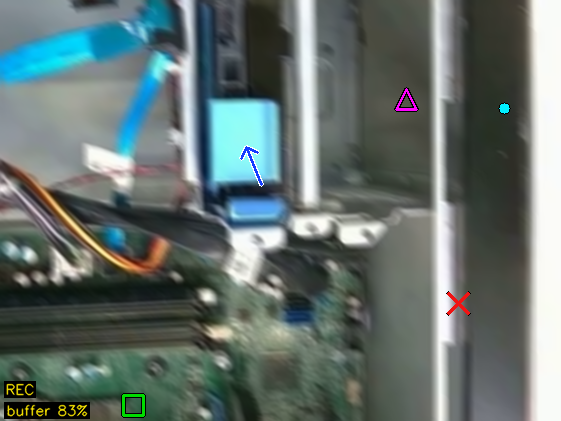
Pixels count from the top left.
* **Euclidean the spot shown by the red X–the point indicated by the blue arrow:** 0.082 meters
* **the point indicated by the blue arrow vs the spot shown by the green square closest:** the point indicated by the blue arrow
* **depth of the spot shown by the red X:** 0.184 meters
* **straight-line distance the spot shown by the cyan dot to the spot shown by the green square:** 0.256 meters
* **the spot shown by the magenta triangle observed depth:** 0.268 meters
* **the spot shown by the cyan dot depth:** 0.175 meters
